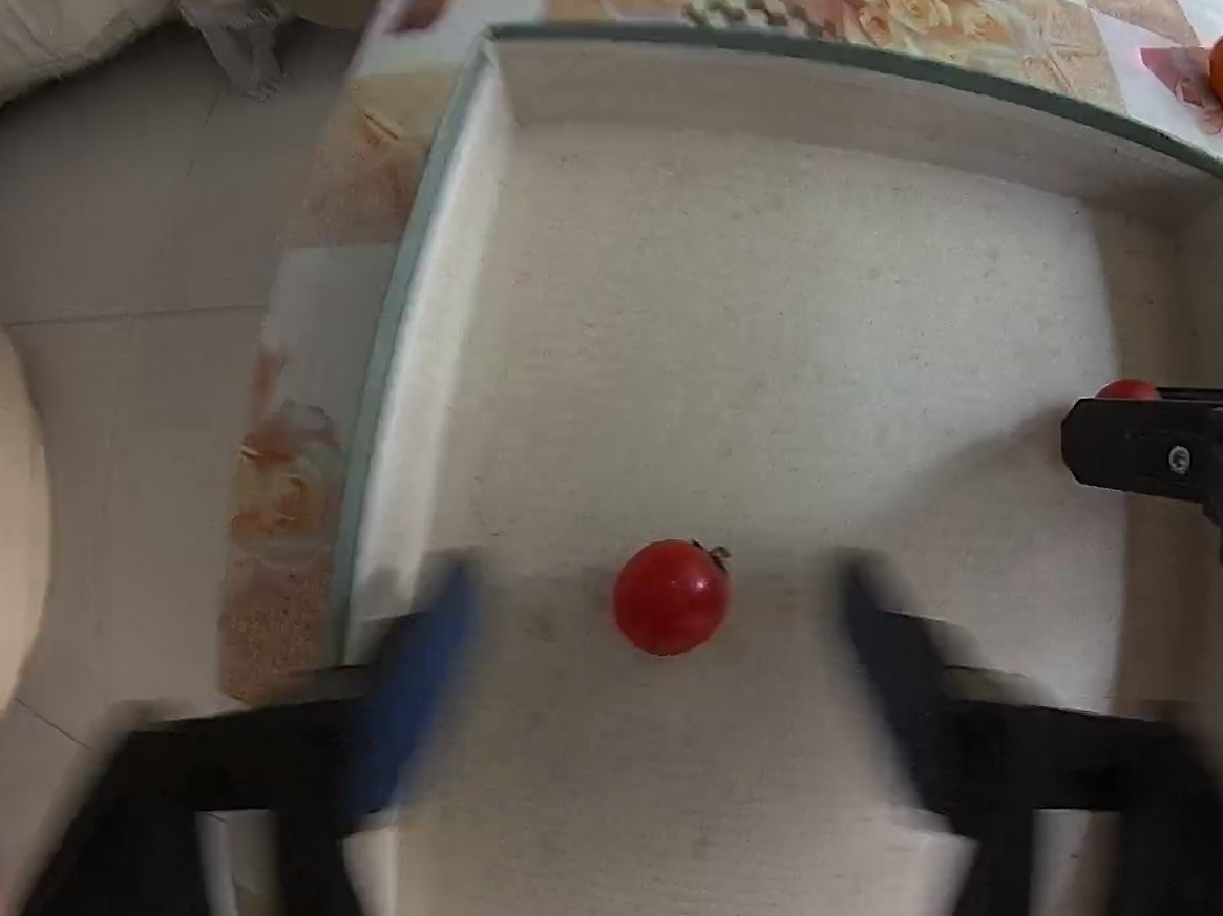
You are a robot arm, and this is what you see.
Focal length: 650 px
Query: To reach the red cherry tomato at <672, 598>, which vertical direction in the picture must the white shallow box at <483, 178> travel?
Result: down
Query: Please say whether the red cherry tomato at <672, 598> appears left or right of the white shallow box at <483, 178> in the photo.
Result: right
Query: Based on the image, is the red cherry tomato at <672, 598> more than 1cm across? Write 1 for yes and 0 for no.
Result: 1
